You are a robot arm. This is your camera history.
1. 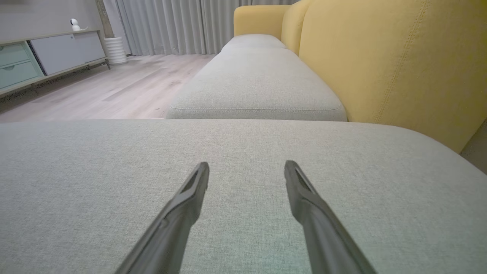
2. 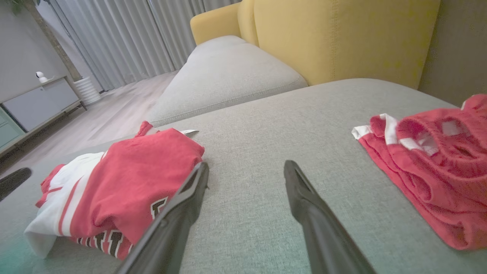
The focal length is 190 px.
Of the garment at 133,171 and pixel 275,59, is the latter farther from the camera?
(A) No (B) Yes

(B)

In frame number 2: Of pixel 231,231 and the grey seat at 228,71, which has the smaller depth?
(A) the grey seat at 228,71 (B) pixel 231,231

(B)

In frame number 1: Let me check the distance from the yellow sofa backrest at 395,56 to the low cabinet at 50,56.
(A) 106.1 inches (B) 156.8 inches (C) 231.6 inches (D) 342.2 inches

(A)

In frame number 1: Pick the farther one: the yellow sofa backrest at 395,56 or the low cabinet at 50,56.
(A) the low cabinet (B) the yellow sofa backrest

(A)

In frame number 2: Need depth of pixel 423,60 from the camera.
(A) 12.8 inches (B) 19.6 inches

(B)

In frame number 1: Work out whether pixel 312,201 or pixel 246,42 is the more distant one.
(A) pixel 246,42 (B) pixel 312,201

(A)

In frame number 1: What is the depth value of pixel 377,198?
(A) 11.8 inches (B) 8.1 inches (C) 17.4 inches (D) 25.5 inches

(B)

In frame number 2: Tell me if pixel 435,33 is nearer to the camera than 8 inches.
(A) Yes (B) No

(B)

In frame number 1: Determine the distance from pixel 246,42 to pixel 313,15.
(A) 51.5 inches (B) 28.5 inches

(B)

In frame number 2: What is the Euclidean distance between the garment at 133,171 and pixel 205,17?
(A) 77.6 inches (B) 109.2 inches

(B)

